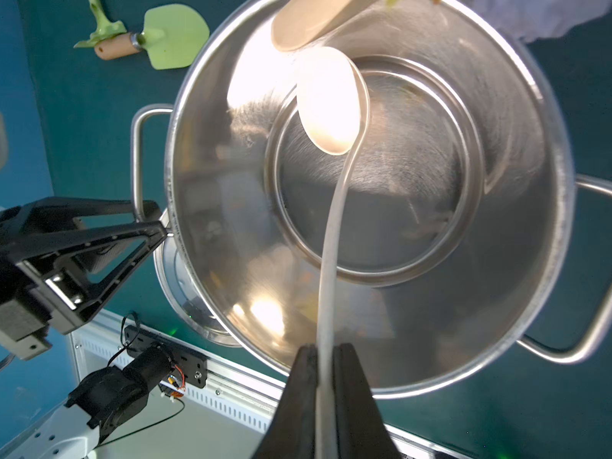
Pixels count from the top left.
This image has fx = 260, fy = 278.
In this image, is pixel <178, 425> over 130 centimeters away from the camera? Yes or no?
no
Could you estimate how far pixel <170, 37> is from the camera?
34.1 centimeters
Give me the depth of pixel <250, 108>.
24.5 centimeters
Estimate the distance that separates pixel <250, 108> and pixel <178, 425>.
66.2 centimeters
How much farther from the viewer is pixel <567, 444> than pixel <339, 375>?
24.1 centimeters
